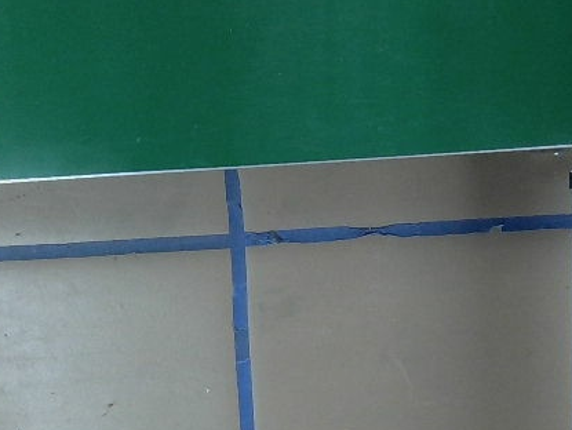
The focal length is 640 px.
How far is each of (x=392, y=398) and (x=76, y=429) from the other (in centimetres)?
22.1

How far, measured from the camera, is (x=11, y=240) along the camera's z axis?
424 mm

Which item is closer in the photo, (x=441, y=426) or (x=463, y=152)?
(x=463, y=152)

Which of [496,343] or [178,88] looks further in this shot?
[496,343]

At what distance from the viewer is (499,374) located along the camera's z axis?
450mm

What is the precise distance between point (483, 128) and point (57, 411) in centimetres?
33.3

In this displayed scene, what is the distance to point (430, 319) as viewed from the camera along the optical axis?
444mm

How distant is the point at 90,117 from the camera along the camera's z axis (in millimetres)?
355

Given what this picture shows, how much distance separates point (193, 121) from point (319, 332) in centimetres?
17.4

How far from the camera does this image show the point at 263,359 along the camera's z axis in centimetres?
43.9

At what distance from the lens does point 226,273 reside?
0.434 m

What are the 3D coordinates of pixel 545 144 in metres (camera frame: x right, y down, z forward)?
(0.145, -0.040, 0.366)

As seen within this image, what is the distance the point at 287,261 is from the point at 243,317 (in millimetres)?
49

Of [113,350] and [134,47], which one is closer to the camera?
[134,47]

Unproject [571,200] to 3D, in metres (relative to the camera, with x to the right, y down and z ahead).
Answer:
(0.195, -0.010, 0.444)

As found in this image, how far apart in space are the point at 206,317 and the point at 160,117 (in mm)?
148

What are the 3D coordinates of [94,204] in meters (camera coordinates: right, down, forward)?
(-0.128, -0.007, 0.426)

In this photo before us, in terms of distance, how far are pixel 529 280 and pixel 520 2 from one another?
0.187m

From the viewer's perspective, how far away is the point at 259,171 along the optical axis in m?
0.430

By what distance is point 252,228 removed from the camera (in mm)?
433

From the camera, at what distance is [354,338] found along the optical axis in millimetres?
442
